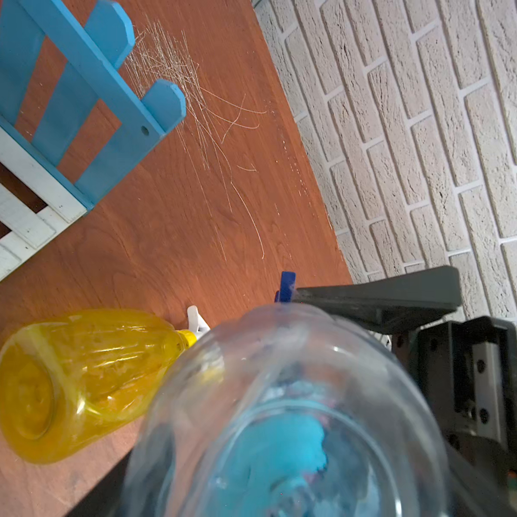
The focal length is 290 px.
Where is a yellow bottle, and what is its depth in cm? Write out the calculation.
Position in the image: (83, 365)
Endpoints: (61, 317), (122, 425)
Apparent span = sqrt((122 - 61)^2 + (425 - 317)^2) = 124 px
Actual span ≈ 7.8 cm
Depth = focal length * actual span / apparent span = 290 * 7.8 / 124 = 18.2 cm
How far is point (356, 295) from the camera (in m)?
0.152
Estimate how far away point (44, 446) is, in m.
0.174
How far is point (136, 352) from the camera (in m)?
0.212
